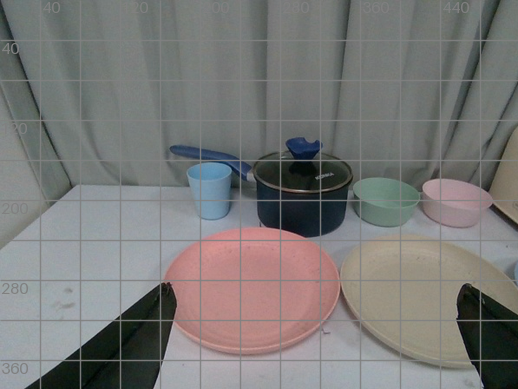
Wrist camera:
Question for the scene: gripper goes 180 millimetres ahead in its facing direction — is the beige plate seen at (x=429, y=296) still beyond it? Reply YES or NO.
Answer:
YES
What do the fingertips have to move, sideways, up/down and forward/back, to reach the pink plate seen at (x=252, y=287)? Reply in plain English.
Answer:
The fingertips will meet the pink plate seen at (x=252, y=287) after a gripper-frame move of 42 millimetres left, 247 millimetres down and 273 millimetres forward.
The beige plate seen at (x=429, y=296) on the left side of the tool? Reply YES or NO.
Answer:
NO
